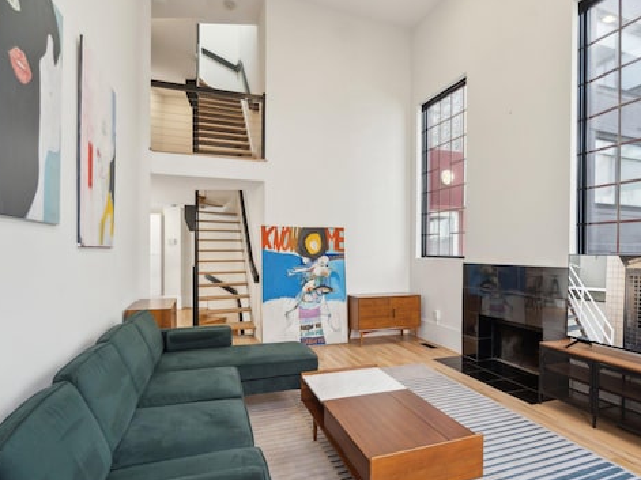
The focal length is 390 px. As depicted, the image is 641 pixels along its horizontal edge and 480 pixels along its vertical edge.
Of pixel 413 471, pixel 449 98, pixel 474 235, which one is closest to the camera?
pixel 413 471

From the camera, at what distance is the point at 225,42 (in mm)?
8998

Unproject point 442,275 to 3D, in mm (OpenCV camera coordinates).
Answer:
(1804, 518, 5472)

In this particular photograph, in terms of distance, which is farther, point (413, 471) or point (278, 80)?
point (278, 80)

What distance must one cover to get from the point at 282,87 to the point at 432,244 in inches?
127

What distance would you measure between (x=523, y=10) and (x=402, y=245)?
3515 mm

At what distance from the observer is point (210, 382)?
2740 millimetres

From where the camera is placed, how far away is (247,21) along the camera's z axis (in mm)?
6664

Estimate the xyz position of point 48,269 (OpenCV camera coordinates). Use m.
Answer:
(-1.26, 0.14, 1.97)

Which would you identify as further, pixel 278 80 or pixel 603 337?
pixel 278 80

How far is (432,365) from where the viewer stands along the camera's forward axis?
455 cm

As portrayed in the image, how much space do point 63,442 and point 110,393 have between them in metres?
0.62

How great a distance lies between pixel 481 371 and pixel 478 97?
11.2 ft

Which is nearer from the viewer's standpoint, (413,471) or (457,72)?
(413,471)

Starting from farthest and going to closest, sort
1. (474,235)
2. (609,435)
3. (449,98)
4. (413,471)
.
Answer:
(449,98) → (474,235) → (609,435) → (413,471)

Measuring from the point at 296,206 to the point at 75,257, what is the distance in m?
3.57

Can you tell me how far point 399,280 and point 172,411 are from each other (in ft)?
14.8

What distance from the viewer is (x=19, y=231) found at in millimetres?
1689

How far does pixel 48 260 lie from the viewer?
197cm

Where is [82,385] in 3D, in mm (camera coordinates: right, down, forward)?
(-1025, 638, 1791)

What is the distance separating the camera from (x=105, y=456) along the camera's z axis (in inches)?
66.3

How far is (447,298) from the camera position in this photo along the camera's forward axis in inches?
210

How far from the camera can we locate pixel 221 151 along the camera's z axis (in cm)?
578
